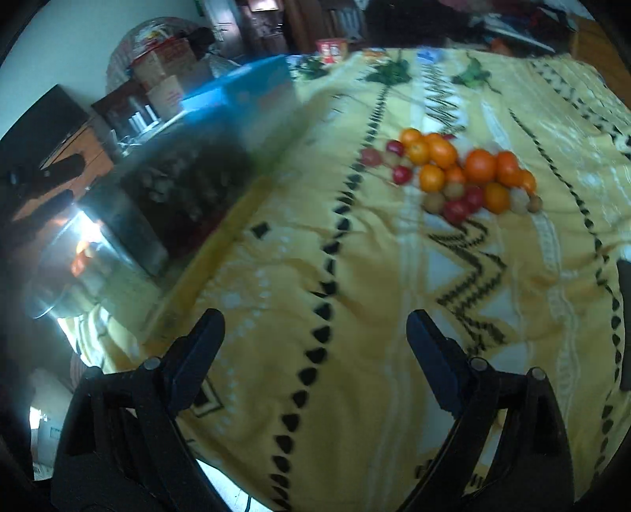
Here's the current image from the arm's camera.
far object the spot at pixel [351, 261] vs the spot at pixel [295, 147] ... The spot at pixel [295, 147]
range to the spot at pixel [217, 53] ... 148.8 centimeters
measured depth of the spot at pixel [180, 118] ... 23.5 centimeters
